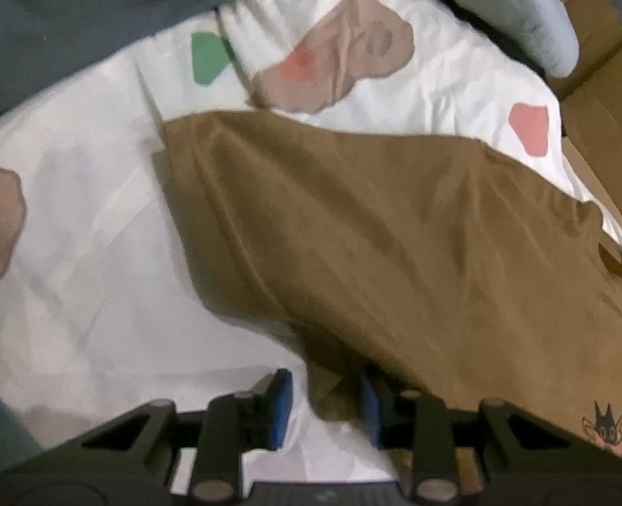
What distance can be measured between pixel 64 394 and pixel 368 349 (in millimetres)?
135

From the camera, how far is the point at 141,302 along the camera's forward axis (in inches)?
6.33

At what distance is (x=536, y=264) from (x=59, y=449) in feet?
0.963

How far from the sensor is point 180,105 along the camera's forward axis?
0.698ft

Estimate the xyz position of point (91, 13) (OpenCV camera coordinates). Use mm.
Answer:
(-135, -149, 171)

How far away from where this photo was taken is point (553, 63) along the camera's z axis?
312 millimetres

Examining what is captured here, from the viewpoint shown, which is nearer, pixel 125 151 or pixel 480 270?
pixel 125 151

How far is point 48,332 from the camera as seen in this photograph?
0.142 metres

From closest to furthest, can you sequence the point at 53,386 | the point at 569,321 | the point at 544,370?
the point at 53,386 < the point at 544,370 < the point at 569,321

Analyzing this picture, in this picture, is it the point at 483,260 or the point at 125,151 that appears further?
the point at 483,260

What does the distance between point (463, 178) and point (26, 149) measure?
275 millimetres

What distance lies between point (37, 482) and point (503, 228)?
10.86 inches

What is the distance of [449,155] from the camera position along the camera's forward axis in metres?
0.239

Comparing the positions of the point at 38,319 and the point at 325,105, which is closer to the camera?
the point at 38,319

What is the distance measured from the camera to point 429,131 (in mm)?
257

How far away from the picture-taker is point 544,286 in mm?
246

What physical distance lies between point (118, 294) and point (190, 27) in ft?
0.672

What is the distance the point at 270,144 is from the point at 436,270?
114mm

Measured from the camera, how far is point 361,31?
25.5cm

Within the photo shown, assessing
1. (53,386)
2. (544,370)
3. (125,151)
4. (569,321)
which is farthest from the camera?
(569,321)

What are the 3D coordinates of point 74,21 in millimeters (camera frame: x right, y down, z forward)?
(-143, -142, 166)

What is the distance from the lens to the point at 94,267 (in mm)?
161

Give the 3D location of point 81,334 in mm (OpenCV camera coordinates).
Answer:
(-104, 34, 147)
